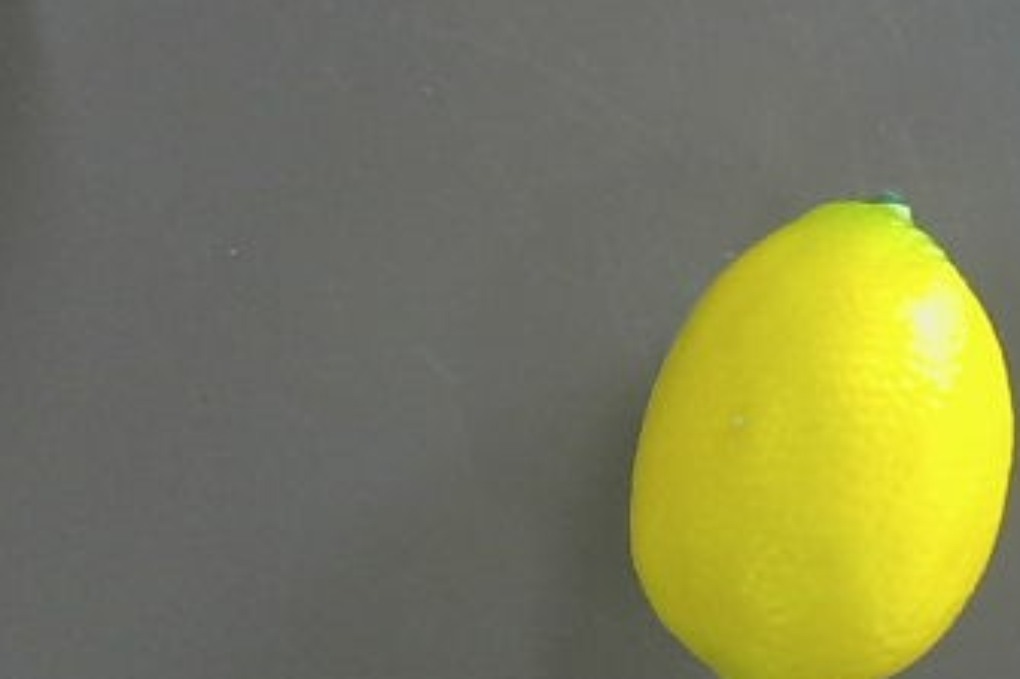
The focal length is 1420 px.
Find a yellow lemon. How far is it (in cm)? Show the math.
Location: (823, 446)
Endpoints: (648, 596), (990, 333)
Span in the image = √((990 - 648)² + (596 - 333)²) = 431 px
Real span ≈ 7.5 cm
Depth = focal length · real span / span in the image = 1420 · 7.5 / 431 = 24.7 cm
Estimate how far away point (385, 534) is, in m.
0.289
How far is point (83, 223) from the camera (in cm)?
29.0
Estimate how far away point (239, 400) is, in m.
0.290
